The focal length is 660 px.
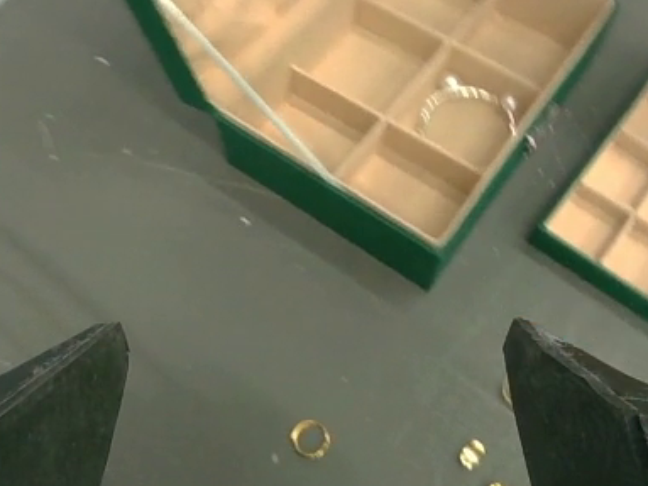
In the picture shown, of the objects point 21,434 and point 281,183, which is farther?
point 281,183

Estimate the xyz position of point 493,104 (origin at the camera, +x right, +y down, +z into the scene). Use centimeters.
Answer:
(12.2, -10.0, 48.1)

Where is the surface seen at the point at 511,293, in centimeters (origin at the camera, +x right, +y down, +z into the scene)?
(12.2, 3.3, 43.1)

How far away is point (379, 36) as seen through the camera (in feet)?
1.678

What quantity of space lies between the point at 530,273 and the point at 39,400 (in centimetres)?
37.8

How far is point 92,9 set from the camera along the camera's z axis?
1.782 feet

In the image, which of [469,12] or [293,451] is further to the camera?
[469,12]

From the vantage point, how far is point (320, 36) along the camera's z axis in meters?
0.484

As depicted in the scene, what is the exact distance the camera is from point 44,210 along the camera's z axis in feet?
1.531

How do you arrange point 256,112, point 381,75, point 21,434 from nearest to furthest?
1. point 21,434
2. point 256,112
3. point 381,75

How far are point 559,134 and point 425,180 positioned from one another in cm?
10.7

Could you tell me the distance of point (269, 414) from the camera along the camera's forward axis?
40.3cm

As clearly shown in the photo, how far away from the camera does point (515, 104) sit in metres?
0.469

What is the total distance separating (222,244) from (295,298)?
0.064 meters

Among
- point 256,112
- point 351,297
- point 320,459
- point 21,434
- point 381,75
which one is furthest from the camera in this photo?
point 381,75

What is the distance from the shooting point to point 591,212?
0.448 metres

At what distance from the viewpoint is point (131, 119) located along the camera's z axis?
19.54 inches

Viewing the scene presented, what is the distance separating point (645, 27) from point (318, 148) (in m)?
0.274

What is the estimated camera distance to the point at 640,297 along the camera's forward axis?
0.407 metres

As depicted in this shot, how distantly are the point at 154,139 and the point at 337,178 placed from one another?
5.91 inches

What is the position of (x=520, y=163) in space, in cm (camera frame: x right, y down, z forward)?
(13.8, -5.6, 47.0)

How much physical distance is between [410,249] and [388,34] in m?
0.194

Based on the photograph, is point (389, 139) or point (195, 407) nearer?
point (195, 407)
